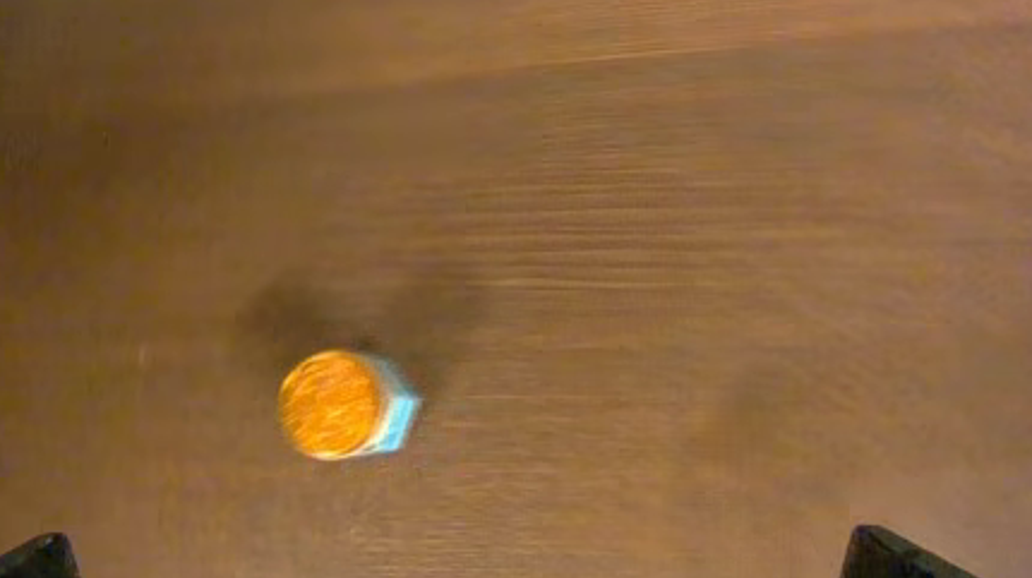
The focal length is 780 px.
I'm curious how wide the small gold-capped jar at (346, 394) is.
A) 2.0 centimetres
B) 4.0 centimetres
B
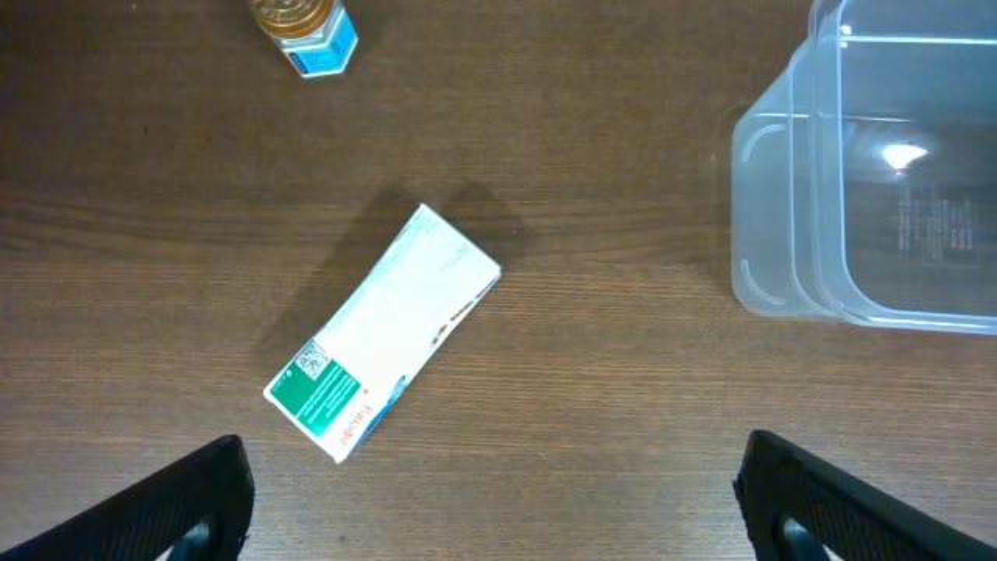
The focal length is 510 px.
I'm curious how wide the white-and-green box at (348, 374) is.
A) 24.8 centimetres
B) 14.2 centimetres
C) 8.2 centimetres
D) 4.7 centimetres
D
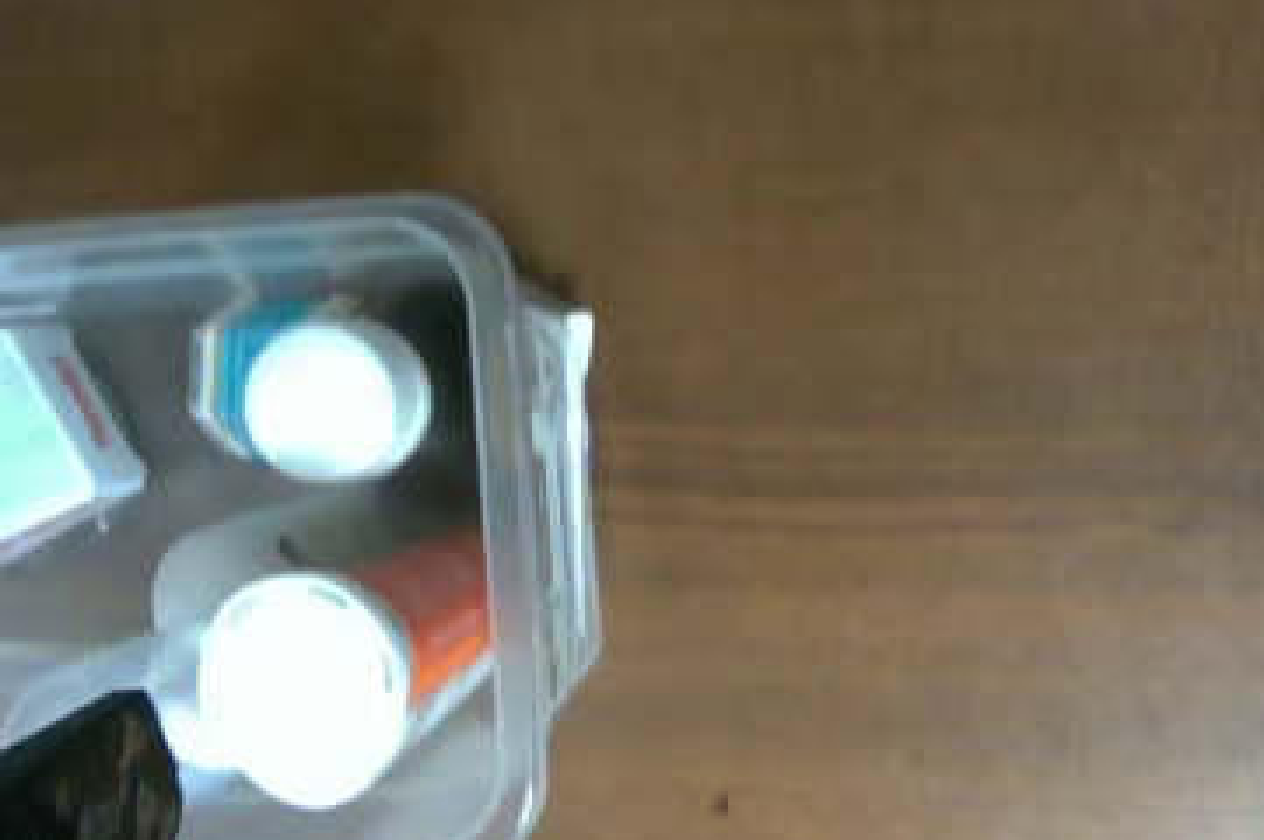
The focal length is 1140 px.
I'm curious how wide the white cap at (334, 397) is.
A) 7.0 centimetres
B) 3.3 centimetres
B
